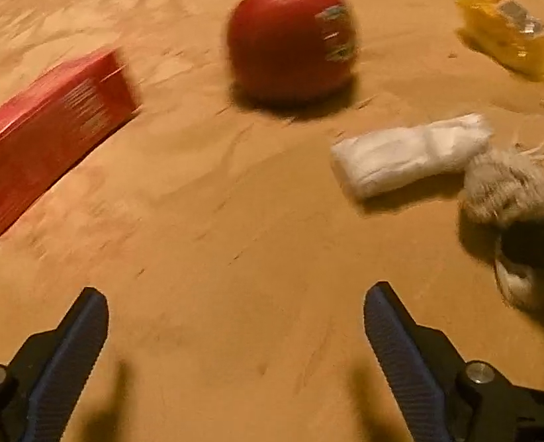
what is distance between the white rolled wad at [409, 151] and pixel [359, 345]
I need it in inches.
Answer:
It's about 3.4 in.
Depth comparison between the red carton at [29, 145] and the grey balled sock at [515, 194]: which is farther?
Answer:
The red carton is the farther one.
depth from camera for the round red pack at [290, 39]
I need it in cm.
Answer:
It's 18.4 cm away.
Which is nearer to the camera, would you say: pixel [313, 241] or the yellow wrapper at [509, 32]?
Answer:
I'd say pixel [313, 241].
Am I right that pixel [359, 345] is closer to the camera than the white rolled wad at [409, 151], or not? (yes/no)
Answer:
yes
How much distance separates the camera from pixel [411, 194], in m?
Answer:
About 0.186 m.
